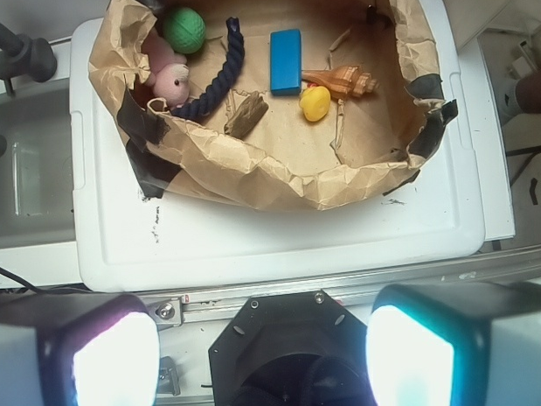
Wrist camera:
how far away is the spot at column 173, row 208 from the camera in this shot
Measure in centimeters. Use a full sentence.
In camera coordinates, the spot at column 173, row 208 has a depth of 31.7 cm.
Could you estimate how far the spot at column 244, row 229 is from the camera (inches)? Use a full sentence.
From the viewpoint of this photo, the spot at column 244, row 229 is 12.4 in away.
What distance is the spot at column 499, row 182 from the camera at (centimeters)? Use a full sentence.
The spot at column 499, row 182 appears at a camera distance of 32.3 cm.
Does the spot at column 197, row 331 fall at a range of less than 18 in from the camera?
yes
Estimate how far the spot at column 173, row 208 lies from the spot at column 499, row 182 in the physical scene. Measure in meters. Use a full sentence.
The direct distance between the spot at column 499, row 182 and the spot at column 173, row 208 works out to 0.371 m.
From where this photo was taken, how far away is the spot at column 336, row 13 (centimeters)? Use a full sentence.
The camera is separated from the spot at column 336, row 13 by 30.1 cm.
